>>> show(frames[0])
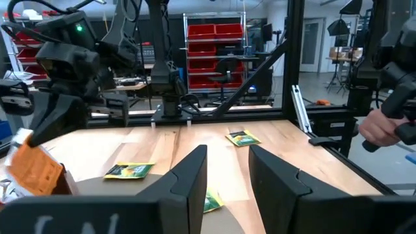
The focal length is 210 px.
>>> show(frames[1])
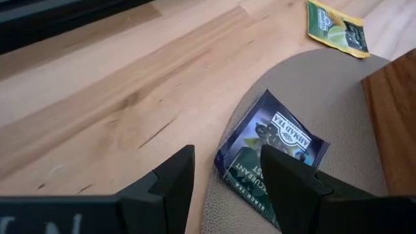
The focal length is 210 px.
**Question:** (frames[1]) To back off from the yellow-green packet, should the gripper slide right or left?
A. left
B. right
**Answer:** A

